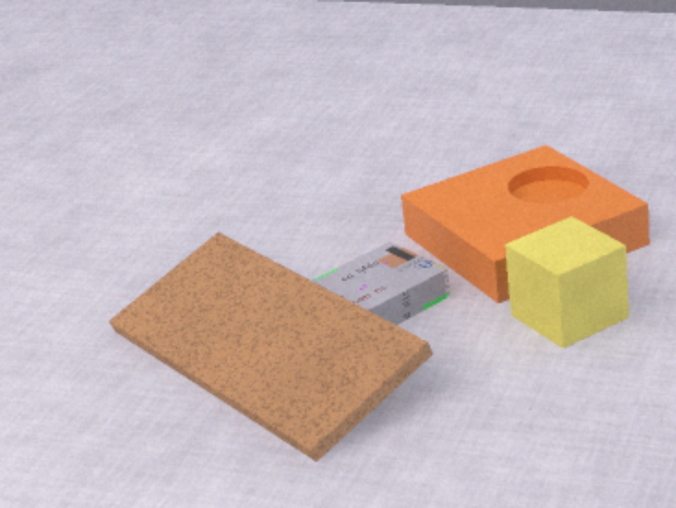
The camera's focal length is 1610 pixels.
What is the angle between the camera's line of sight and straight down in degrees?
62°.
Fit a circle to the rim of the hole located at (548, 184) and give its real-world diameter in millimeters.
46 mm.
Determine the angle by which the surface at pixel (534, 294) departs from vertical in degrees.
0°.
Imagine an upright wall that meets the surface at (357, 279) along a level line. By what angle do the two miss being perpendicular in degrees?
0°.
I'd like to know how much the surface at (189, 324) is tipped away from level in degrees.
17°.
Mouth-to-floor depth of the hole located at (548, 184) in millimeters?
9 mm.
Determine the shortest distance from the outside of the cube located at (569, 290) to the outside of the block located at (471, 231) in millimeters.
12 mm.
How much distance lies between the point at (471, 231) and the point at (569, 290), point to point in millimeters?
92 mm.
